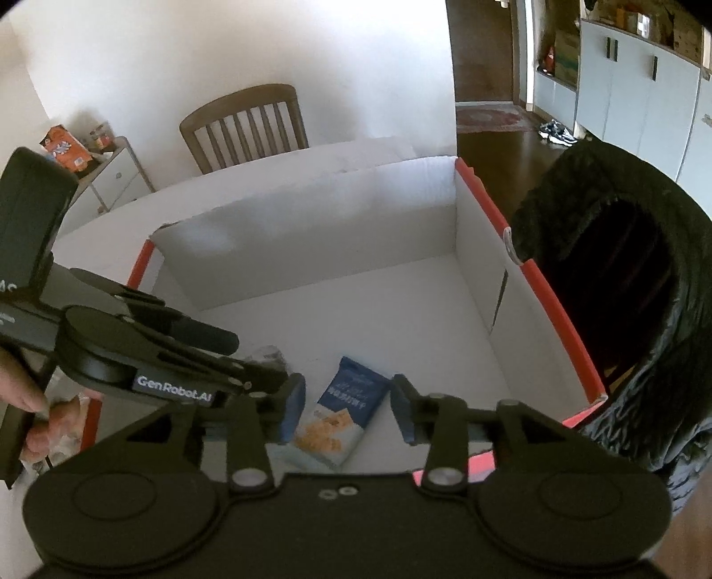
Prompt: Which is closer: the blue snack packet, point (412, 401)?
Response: Pretty sure it's point (412, 401).

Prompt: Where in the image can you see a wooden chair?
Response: (245, 125)

